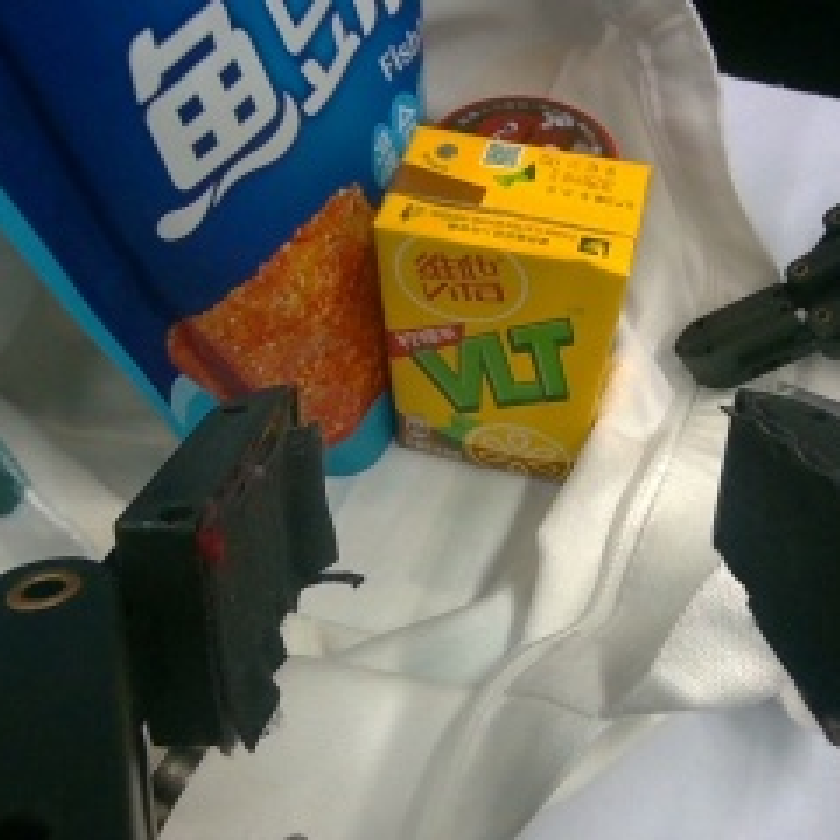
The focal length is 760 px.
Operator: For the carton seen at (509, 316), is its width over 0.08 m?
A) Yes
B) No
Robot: B
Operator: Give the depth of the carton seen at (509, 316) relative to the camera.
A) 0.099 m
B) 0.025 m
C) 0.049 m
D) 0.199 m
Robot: D
